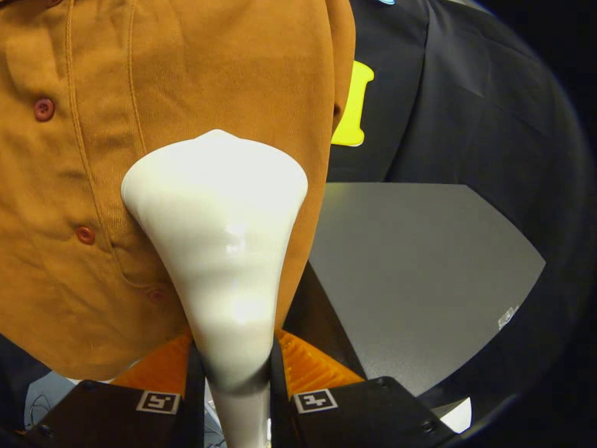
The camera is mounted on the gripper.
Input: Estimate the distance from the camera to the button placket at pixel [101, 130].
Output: 95 millimeters.
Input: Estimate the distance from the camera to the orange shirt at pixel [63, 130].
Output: 82 millimeters.
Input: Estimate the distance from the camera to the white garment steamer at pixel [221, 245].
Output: 107 millimeters.
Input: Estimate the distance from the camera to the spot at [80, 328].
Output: 139 millimeters.
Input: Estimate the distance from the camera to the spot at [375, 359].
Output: 150 millimeters.
